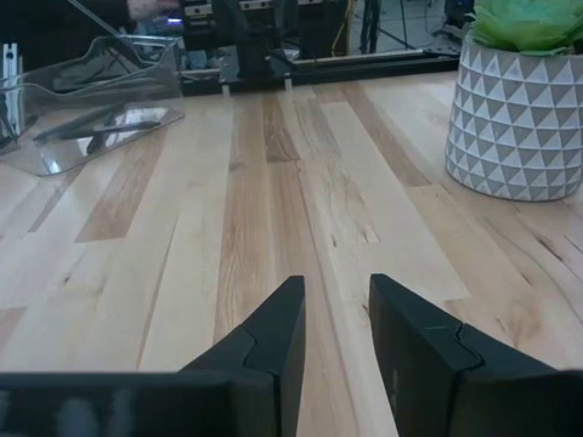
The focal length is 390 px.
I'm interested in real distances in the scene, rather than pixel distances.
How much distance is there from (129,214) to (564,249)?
15.02 inches

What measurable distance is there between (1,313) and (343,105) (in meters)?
0.491

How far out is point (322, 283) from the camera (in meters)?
0.290

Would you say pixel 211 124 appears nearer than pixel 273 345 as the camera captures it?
No

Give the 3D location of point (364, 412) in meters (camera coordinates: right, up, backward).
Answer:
(0.039, -0.103, -0.208)

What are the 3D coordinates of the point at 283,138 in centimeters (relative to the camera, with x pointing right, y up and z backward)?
(-1.0, 10.3, -51.3)

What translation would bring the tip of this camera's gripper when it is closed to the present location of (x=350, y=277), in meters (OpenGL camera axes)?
(0.031, -0.025, -0.184)

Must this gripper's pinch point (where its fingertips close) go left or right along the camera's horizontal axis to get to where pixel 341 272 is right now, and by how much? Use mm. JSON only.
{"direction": "right", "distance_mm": 25}

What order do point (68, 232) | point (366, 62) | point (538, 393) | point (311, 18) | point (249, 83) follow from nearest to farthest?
point (538, 393) → point (68, 232) → point (311, 18) → point (249, 83) → point (366, 62)

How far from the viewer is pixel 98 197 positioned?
42.2 cm

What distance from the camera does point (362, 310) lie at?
266 mm

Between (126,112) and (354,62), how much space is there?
16.83 inches

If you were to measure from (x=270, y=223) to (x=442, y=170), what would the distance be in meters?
0.197

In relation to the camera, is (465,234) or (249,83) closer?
(465,234)

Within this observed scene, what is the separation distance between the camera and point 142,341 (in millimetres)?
258

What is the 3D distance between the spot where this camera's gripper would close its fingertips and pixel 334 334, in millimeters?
154

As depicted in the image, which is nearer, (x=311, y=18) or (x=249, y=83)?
(x=311, y=18)

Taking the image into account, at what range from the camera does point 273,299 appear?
3.48 inches

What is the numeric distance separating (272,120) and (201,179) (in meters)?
0.179

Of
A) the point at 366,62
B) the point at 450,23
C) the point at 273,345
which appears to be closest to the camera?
the point at 273,345

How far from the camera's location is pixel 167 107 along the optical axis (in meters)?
0.573

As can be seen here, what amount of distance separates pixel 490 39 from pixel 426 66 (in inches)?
16.94

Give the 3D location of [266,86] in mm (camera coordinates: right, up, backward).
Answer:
(-43, 229, -687)

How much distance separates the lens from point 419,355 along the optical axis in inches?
2.79

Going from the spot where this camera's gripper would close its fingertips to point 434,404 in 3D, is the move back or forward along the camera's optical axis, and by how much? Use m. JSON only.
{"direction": "back", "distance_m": 0.042}

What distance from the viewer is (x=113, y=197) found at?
0.418 metres

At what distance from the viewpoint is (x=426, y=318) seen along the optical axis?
77 millimetres
